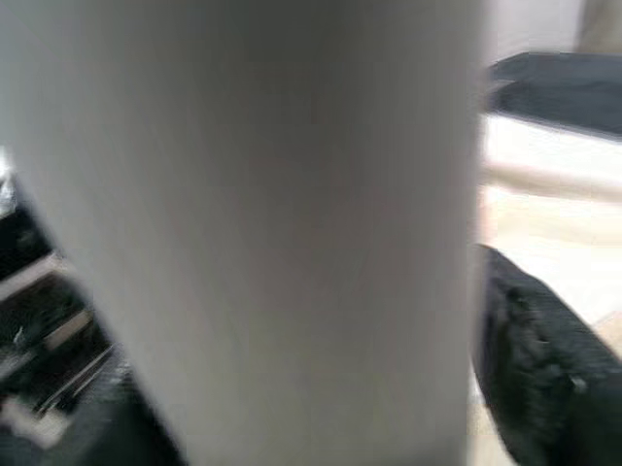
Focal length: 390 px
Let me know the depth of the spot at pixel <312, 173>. 42 millimeters.
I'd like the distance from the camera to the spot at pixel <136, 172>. 41 millimeters.
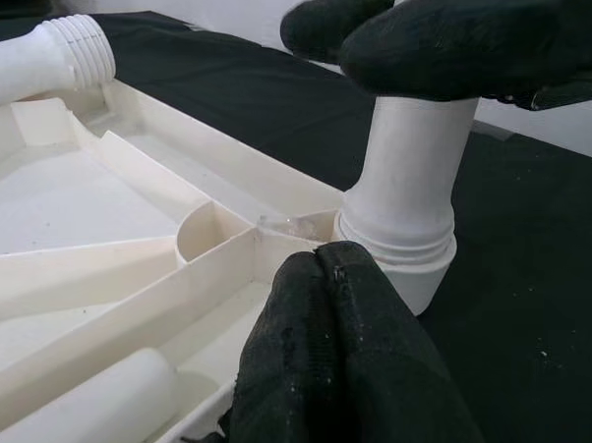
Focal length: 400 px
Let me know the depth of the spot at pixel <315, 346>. 62 millimeters.
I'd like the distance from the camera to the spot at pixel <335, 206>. 203 millimeters.
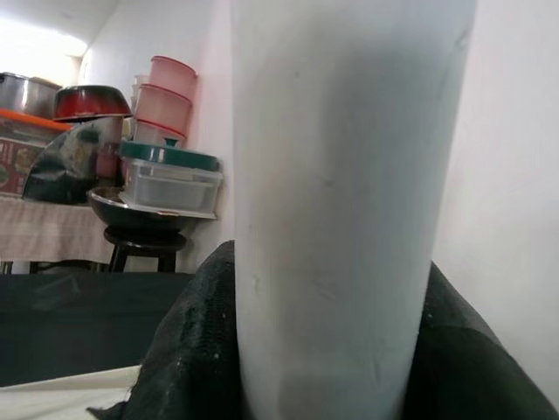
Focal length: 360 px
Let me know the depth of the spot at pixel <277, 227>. 62 millimeters.
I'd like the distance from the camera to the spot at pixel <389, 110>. 58 millimeters.
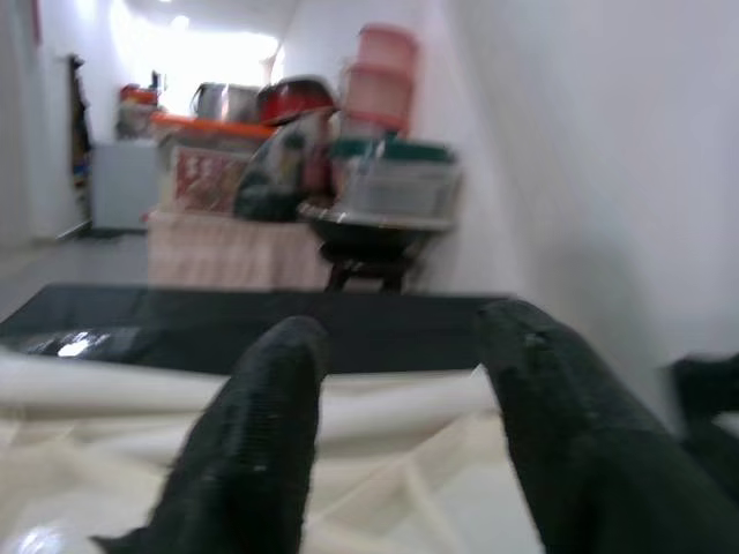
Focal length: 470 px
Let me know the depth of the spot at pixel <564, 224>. 816 millimeters.
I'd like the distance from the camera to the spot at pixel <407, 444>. 393 millimeters.
